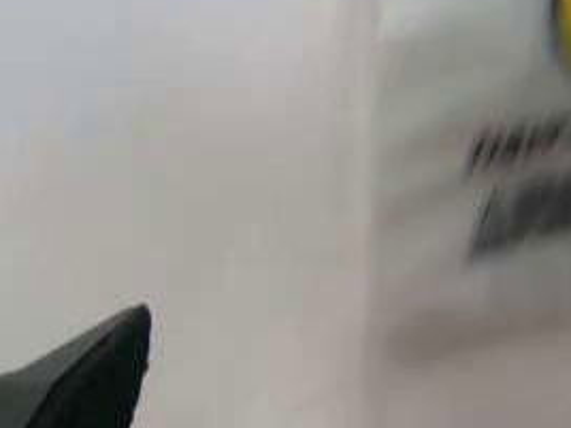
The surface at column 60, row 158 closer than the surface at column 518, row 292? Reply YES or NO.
YES
